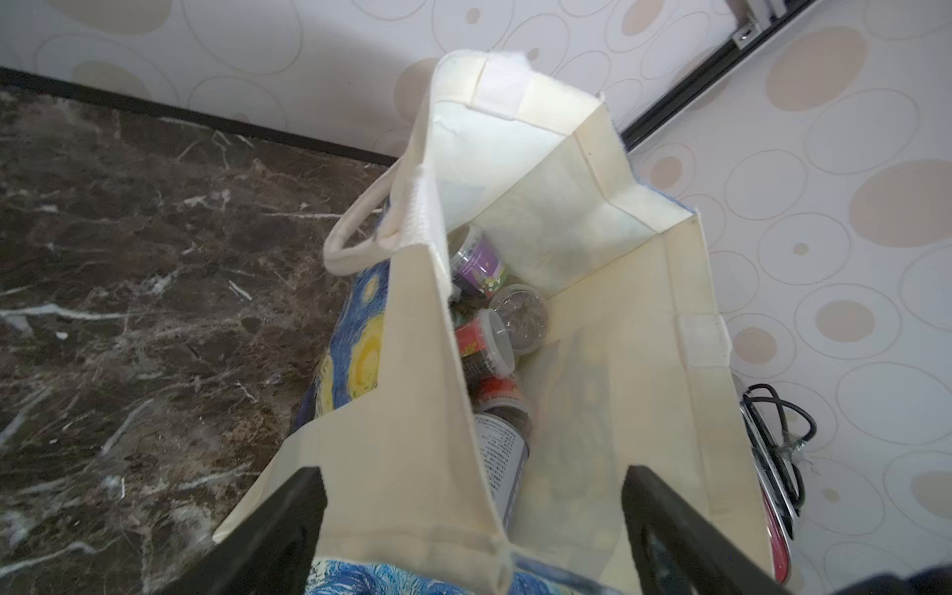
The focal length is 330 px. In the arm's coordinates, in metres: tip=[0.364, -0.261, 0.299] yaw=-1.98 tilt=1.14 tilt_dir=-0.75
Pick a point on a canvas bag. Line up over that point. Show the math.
Canvas bag: at (513, 162)
Going straight down, the gripper lands at: (285, 508)
Offset right in the image ≈ 0.072 m
Offset up in the image ≈ 0.231 m
Image right, in the arm's axes = (cos(yaw), sin(yaw)) = (cos(-1.98), sin(-1.98)) = (-0.398, -0.917)
Image up, in the arm's axes = (-sin(yaw), cos(yaw)) = (0.917, -0.398)
Move = offset right * image right + offset up * image up = 0.072 * (-0.398, -0.917) + 0.231 * (0.917, -0.398) = (0.183, -0.158) m
New position = tip + move = (0.364, -0.261) + (0.183, -0.158) = (0.547, -0.419) m
Length of the move = sqrt(0.183^2 + (-0.158)^2) = 0.242 m
Lined up before moving (within 0.02 m)? 0.242 >= 0.02, so no
